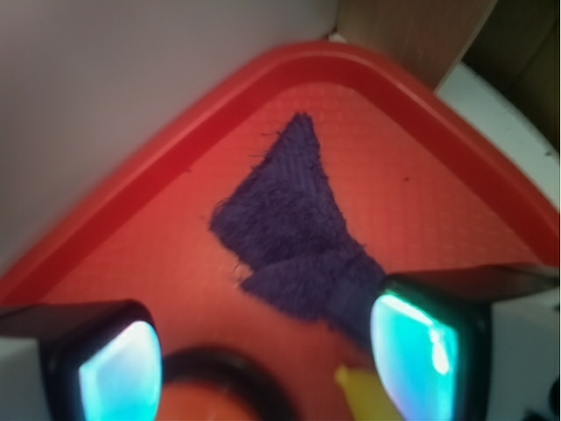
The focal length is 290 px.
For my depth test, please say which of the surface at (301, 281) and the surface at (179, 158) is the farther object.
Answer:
the surface at (179, 158)
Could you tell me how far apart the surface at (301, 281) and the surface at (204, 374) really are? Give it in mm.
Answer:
56 mm
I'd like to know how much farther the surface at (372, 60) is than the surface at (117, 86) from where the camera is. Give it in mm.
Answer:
29 mm
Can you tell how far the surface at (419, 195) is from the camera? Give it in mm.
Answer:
147 mm
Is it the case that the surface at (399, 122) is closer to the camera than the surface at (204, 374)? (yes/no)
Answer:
no
